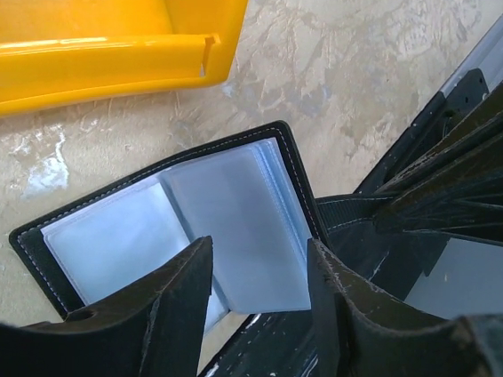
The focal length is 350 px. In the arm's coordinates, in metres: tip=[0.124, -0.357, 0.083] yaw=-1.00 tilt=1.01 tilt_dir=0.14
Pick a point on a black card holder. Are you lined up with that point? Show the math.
Black card holder: pixel (27, 241)
Where the gripper would land, going straight down: (211, 236)
Gap right in the picture ~ -0.083 m
Gap up in the picture ~ 0.001 m
Picture right, in the arm's axes = (cos(yaw), sin(yaw)) = (cos(-1.00), sin(-1.00)) = (0.540, -0.841)
Picture up, in the arm's axes = (-sin(yaw), cos(yaw)) = (0.841, 0.540)
Move = gap right * picture right + gap up * picture up = -0.083 * (0.540, -0.841) + 0.001 * (0.841, 0.540) = (-0.044, 0.070) m
New position = tip + move = (0.124, -0.357) + (-0.044, 0.070) = (0.080, -0.287) m
Length of the move = sqrt((-0.044)**2 + 0.070**2) = 0.083 m
Lined up (within 0.02 m)? 0.083 >= 0.02, so no
